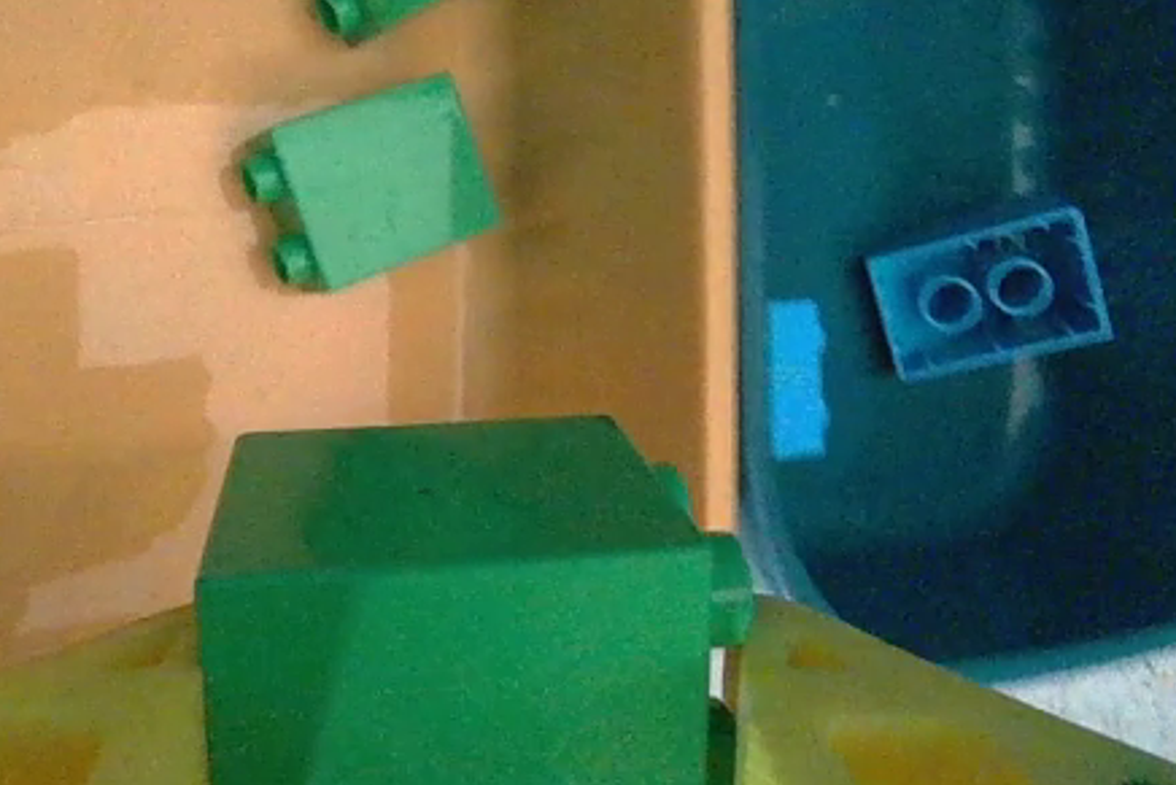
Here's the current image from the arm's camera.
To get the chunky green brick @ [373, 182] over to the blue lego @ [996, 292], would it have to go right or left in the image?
right

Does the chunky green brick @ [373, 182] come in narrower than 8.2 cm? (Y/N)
Y

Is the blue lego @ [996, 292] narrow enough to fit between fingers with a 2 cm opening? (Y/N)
N

